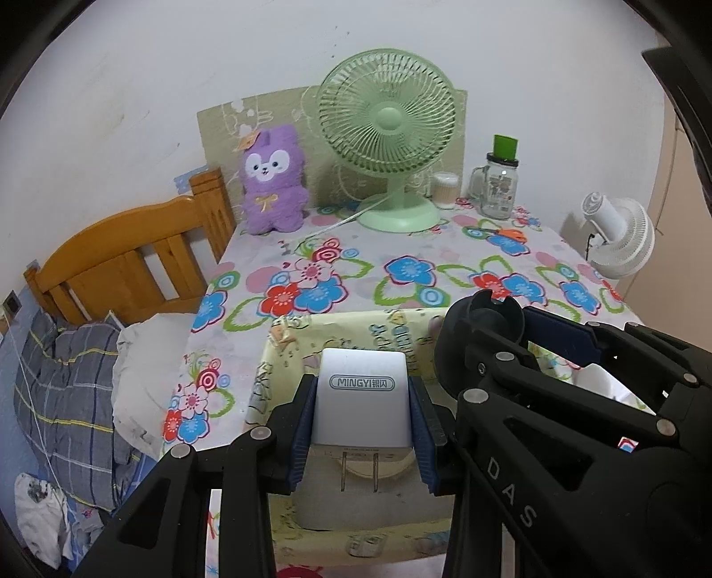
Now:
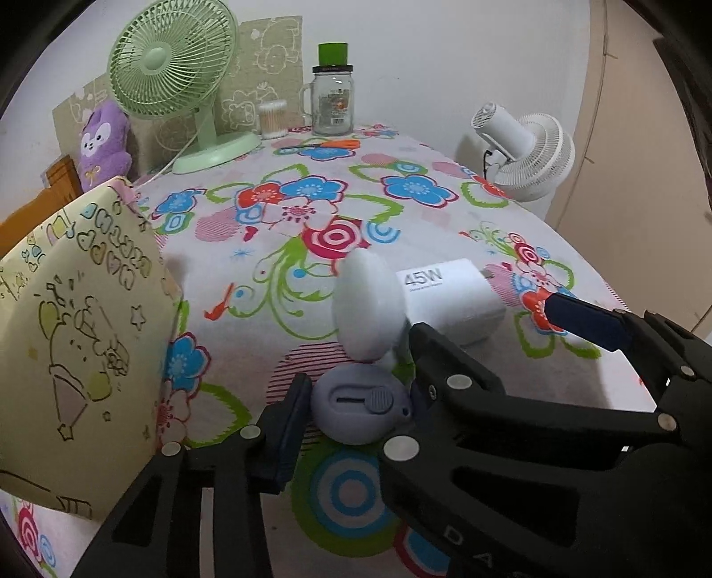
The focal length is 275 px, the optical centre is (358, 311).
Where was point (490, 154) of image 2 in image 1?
[592, 236]
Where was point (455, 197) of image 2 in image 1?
[599, 304]
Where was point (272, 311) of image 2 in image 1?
hidden
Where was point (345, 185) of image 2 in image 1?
[542, 288]
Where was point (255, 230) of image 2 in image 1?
hidden
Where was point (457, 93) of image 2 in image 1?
[570, 176]
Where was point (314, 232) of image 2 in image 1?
hidden
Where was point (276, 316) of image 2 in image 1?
hidden
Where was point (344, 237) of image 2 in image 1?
hidden
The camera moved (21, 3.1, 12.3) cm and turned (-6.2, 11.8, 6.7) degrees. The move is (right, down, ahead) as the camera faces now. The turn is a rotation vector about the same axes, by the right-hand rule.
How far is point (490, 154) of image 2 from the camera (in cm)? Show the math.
In image 1: (592, 236)
Lens distortion: too large to triangulate
Depth by eye ≈ 55.2 cm
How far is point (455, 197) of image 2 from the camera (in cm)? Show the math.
In image 1: (599, 304)
Lens distortion: too large to triangulate
Depth by eye ≈ 26.1 cm
